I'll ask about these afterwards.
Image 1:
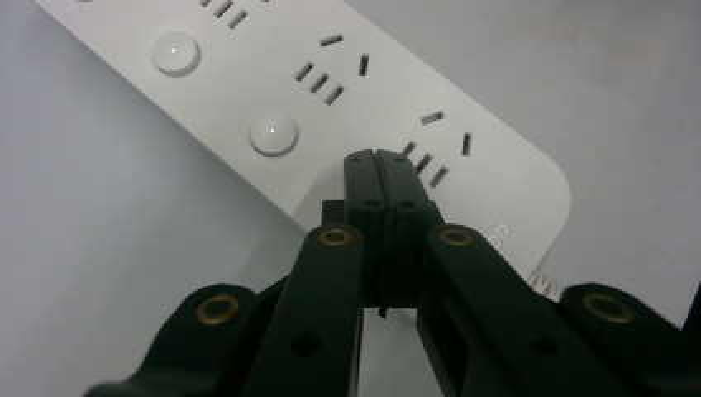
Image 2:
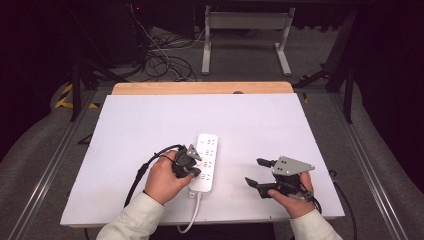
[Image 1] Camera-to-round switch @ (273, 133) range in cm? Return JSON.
{"answer_cm": 11.2}
